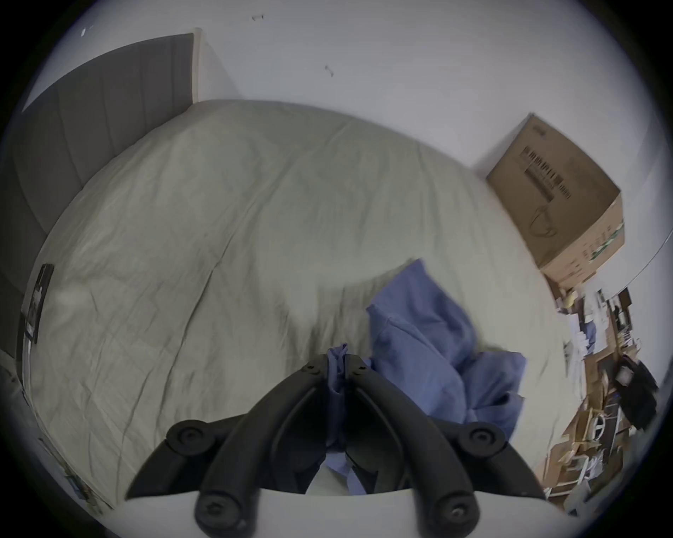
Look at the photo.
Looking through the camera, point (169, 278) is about 0.186 m away.
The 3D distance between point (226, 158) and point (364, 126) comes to 0.535 m.
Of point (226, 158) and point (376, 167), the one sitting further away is point (376, 167).
